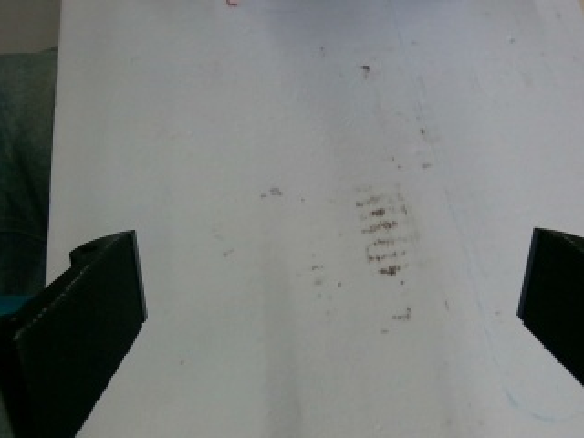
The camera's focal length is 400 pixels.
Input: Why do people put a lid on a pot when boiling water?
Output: A lid traps heat and steam, so the water boils faster.
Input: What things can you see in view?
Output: I can see a pale surface with dark marks, a faint blue line, a small red mark, some dark blue-green fabric at the left edge and my black gripper jaws.
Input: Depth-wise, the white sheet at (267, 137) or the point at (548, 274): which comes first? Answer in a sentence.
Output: The point at (548, 274) is closer.
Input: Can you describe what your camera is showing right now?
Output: I see a scuffed, whitish flat surface with dark smudges on it, framed by the dark jaws of my open gripper.
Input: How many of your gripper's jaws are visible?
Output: Two of my gripper's jaws are visible.
